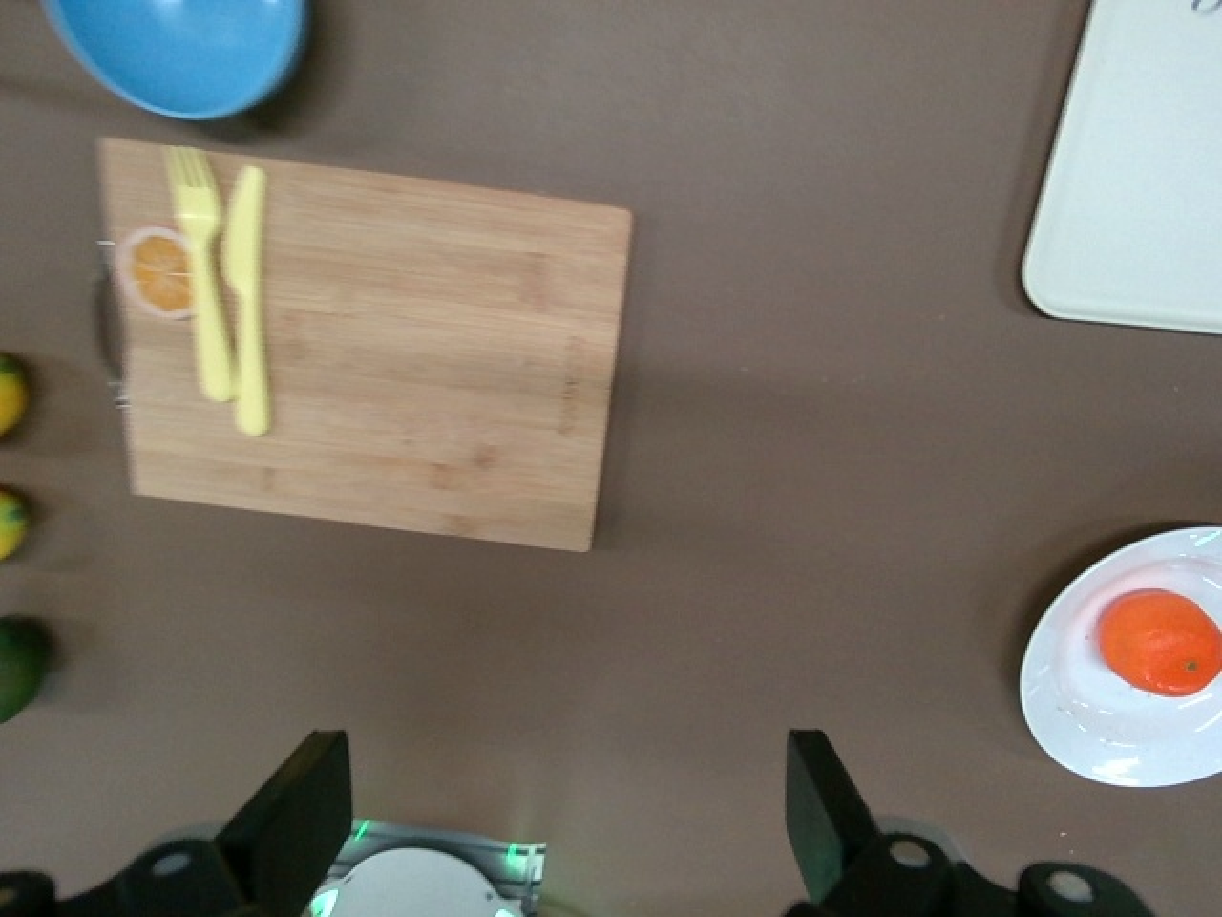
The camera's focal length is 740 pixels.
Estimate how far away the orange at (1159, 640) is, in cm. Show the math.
Actual size ≈ 7.3 cm
Opposite edges: (1159, 591), (1159, 694)
Size in pixels = 694 - 591 = 103 px
Distance from the camera = focal length · actual size / size in pixels = 740 · 7.3 / 103 = 52.4 cm
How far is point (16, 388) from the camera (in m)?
0.491
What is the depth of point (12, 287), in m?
0.490
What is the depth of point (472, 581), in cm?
55.7
